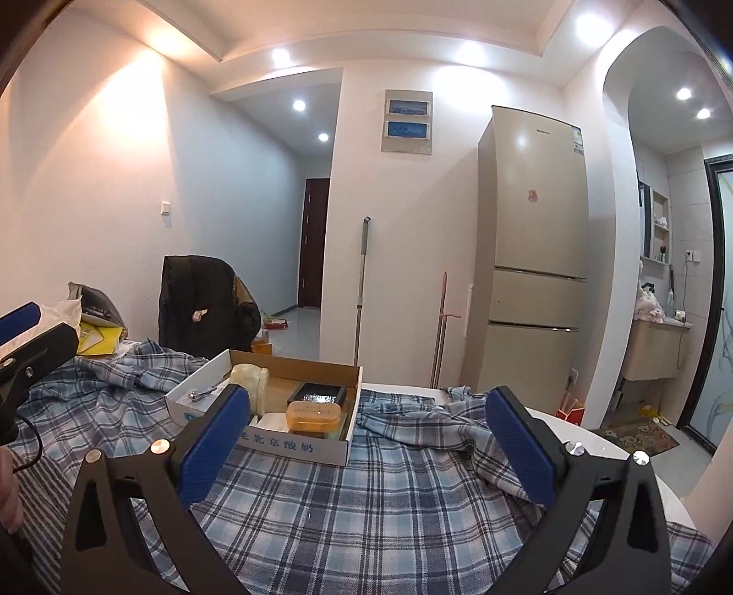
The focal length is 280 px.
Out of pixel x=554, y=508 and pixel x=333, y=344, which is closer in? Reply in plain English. I'd say pixel x=554, y=508.
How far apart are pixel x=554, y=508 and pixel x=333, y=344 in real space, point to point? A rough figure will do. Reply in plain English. About 1.8 m.
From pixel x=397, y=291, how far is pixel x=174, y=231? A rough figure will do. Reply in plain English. Estimated: 1.8 m.
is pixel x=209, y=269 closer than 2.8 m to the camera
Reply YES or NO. YES
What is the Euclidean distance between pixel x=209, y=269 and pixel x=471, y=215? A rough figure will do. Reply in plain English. 1.6 m
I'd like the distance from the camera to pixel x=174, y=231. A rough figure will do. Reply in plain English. 1.8 m or so.
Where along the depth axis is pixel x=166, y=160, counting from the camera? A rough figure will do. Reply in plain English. Looks like 1.5 m.
